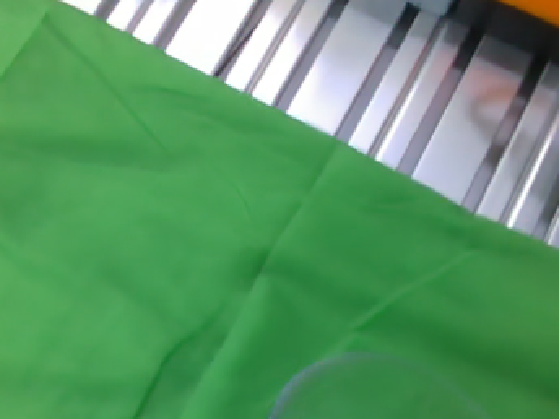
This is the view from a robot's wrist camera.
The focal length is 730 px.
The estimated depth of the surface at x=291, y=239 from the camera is 39.3cm.
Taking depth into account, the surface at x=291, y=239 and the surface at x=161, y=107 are 10.4cm apart.
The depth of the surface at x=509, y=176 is 41.8cm.
